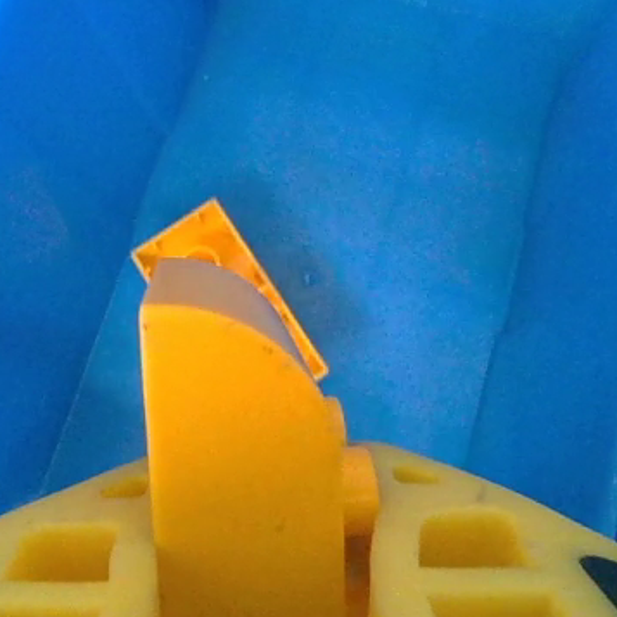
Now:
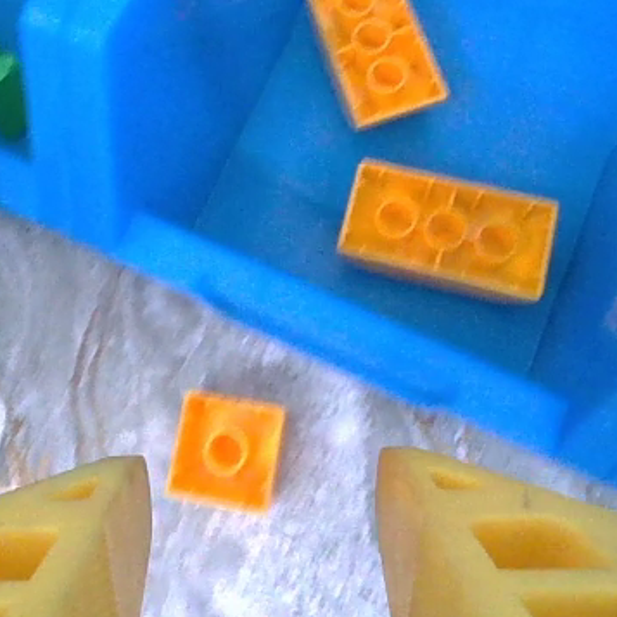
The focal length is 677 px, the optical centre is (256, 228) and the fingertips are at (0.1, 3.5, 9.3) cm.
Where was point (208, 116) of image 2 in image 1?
[24, 387]
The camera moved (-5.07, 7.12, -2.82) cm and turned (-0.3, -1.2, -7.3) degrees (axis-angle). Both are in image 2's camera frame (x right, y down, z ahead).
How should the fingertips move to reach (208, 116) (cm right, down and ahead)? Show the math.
In image 1: (24, 387)
Lens distortion: small
Corrected for the turn = (24, 387) rotated by (0.3, 1.2, 7.3) degrees = (22, 353)
Disparity in y = 353 - 116 = 237 px
Pixels from centre = 353 - 228 = 125 px
Depth = (focal length * move down - pixels from centre * move ahead) / disparity = (677 * 7.12 - 125 * (-2.82)) / 237 = (4820.24 - (-352.5)) / 237 = 5172.74 / 237 = 21.8 cm
Right of the camera = (x - centre x) * depth / focal length = (208 - 256) * 21.8 / 677 = -1.5 cm
Down from the camera = (y - centre y) * depth / focal length = (116 - 228) * 21.8 / 677 = -3.6 cm
From the fingertips = (right, down, depth) - fingertips = (-1.5, -3.6, 21.8) - (0.1, 3.5, 9.3) = (-1.6, -7.1, 12.5) cm
Would closing now pinch that exact spot? no
